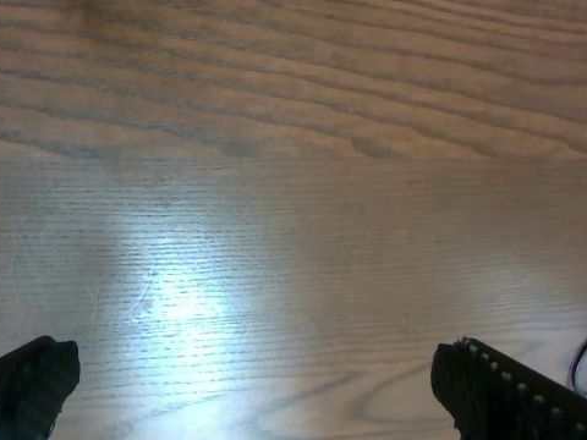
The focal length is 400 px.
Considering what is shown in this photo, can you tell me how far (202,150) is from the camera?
0.220 m

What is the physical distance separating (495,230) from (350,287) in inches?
4.89

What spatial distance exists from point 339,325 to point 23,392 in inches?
9.87

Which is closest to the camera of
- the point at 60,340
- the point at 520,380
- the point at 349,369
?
the point at 520,380

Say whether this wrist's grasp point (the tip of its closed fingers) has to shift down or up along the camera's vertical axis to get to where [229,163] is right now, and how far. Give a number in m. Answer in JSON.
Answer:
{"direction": "up", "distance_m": 0.067}

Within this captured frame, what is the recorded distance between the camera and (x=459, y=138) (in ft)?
0.902

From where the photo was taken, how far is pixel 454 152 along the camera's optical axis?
278mm

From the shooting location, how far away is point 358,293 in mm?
299

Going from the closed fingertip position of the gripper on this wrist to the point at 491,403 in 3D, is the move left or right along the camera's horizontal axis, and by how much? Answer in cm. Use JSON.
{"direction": "right", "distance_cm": 4.9}

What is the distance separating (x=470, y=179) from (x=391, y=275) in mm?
88

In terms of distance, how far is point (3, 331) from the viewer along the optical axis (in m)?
0.221

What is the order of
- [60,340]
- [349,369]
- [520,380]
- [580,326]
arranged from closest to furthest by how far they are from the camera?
1. [520,380]
2. [60,340]
3. [349,369]
4. [580,326]

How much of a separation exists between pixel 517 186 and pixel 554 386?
0.888ft

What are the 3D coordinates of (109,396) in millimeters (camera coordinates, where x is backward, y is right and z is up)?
(-262, -127, -122)

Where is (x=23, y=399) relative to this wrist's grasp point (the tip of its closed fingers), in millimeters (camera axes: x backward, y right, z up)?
(19, -45, -3)

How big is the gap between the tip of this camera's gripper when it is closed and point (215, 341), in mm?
192

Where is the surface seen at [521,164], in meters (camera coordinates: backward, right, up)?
(-0.302, 0.165, 0.040)

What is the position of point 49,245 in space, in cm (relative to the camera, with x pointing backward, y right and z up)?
(-21.1, -13.7, -1.4)

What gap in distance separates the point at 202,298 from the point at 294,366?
0.323ft

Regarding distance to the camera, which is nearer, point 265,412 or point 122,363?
point 122,363

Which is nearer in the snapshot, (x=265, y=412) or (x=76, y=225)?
(x=76, y=225)

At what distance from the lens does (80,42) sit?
0.593ft

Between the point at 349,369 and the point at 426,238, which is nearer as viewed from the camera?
the point at 426,238

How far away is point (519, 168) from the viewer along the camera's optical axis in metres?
0.303

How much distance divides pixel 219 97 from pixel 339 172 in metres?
0.089

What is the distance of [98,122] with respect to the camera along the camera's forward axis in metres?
0.197

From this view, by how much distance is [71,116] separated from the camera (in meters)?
0.191
